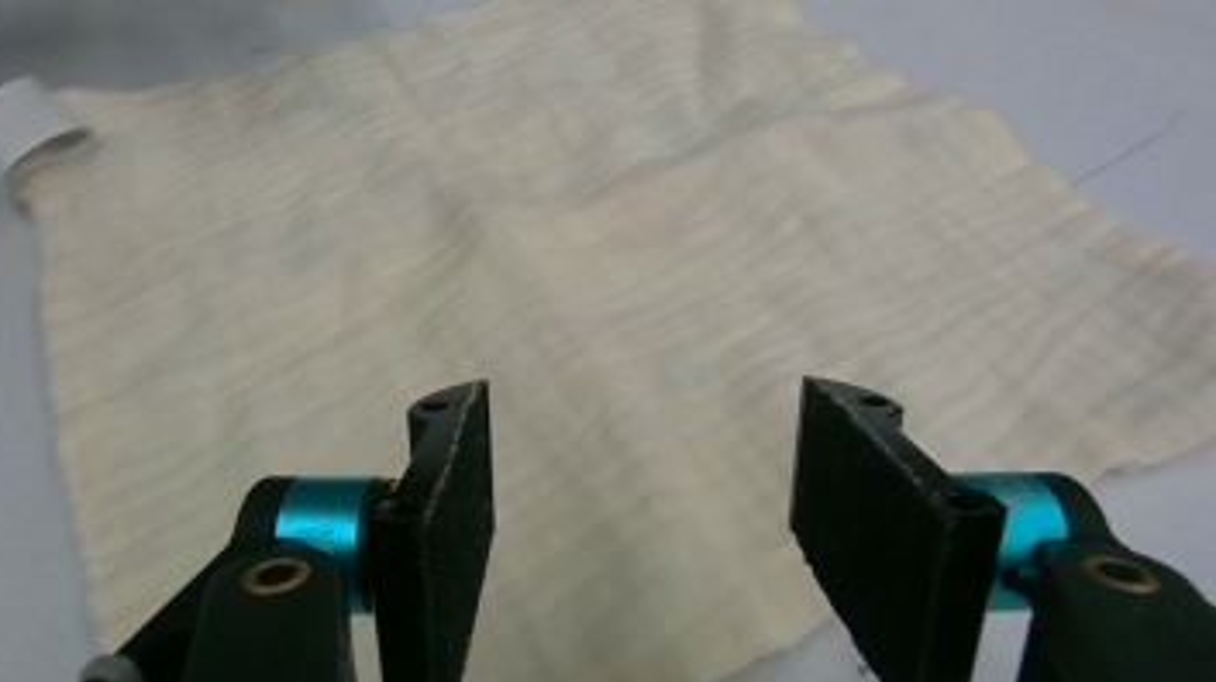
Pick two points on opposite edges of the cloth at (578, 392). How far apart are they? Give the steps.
Actual size ≈ 30.1 cm
Edge pixels: (73, 495), (1204, 265)
Size in the image = √((1204 − 73)² + (495 − 265)²) = 1154 px
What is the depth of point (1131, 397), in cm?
17.8
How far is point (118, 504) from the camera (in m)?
0.179
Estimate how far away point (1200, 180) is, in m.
0.222
